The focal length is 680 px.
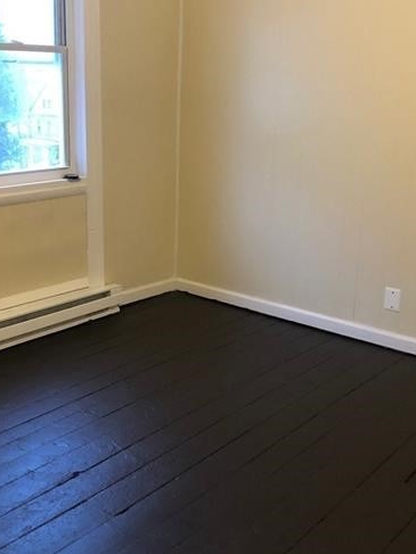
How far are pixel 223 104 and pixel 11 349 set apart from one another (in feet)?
6.06

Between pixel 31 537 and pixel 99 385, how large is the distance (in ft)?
3.50

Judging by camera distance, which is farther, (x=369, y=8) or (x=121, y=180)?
(x=121, y=180)

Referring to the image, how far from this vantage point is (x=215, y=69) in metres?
3.98

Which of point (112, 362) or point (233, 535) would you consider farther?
point (112, 362)

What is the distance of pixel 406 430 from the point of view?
2.74 metres

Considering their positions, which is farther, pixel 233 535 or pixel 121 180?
pixel 121 180

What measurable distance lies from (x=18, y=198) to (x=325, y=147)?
1.62 m

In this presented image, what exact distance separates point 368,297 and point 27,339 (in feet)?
5.94

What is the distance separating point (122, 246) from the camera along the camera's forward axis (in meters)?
4.07

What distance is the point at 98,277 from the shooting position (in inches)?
155

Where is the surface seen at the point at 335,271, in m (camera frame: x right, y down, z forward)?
(0.70, -0.03, 3.73)

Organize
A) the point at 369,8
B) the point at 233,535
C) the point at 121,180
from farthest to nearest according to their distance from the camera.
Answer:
the point at 121,180, the point at 369,8, the point at 233,535

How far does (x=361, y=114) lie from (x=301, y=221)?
0.68 meters

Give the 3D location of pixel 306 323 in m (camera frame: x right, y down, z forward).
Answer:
(0.56, 0.27, 3.88)

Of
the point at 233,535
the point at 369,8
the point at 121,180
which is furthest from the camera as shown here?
the point at 121,180

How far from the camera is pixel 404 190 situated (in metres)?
3.39

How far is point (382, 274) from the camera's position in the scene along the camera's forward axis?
11.7 feet

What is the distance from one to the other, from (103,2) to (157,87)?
23.6 inches

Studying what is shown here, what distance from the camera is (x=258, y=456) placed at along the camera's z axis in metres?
2.53

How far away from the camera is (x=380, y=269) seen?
356 cm

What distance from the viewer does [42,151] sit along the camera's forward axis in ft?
11.9

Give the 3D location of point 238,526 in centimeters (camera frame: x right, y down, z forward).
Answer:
(10, 79, 215)
